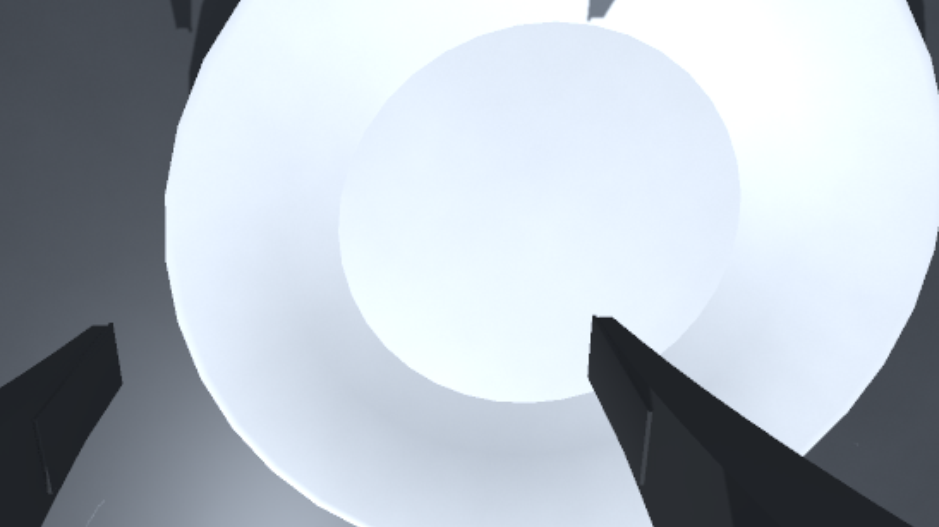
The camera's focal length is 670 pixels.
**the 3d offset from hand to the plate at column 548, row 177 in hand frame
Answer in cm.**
5.7cm to the right, then 2.2cm up, then 6.3cm forward

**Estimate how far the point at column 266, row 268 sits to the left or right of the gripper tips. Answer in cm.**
2.9cm to the left

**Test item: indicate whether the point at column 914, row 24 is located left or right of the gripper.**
right

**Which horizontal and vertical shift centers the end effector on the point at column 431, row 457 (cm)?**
2.2cm to the right, then 7.3cm down

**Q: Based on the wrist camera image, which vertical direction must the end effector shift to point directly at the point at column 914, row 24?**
up

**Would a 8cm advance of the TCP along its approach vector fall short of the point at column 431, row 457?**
no

